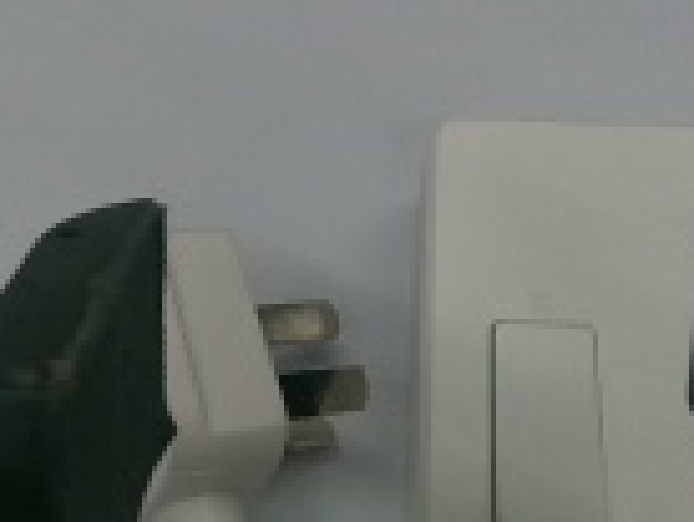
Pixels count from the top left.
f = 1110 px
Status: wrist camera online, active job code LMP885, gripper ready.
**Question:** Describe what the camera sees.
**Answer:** A dark gripper finger is next to a white plug whose metal prongs point to the right. Across from it is a white panel with a rectangular switch-like piece, partly cut off by the edge of the photo. The background is a plain, pale grey surface.

**Question:** Which sits closer to the camera, the point at (240, 200) or the point at (357, 402), in this frame?
**Answer:** point at (357, 402)

**Question:** What's the 3D distance the point at (493, 63) to the white plug seen at (260, 372) (centimetres)?
**Answer:** 8.7

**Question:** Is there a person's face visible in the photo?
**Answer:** No, there is no face in the photo.

**Question:** I want the one farther from the camera, the point at (493, 63) or the white plug seen at (260, 372).
**Answer:** point at (493, 63)

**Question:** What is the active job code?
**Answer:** LMP885

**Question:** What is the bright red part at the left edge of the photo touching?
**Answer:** It's dark, not red; it touches the plug.

**Question:** Is the point at (341, 377) in excess of 9 centimeters from the lens?
**Answer:** Yes.

